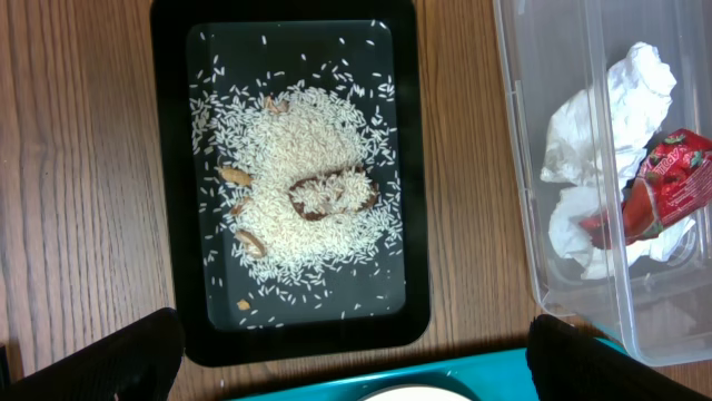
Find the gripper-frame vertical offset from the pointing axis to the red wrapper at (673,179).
Down 4.5 centimeters.
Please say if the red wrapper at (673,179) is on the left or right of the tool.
Right.
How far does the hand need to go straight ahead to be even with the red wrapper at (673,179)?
21.2 centimeters.
